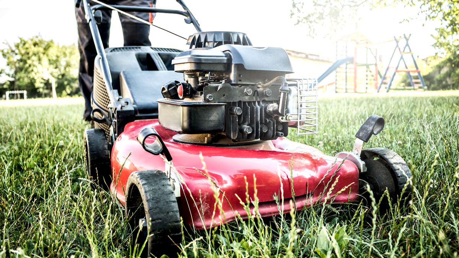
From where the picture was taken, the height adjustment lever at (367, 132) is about 133 centimetres away.
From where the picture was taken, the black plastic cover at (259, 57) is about 129 centimetres away.
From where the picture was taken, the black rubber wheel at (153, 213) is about 105 centimetres away.
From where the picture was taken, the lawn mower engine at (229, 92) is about 129 centimetres away.
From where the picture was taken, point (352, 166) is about 128 centimetres away.
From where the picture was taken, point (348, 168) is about 127 centimetres away.
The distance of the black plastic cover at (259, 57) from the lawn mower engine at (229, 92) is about 10 centimetres.
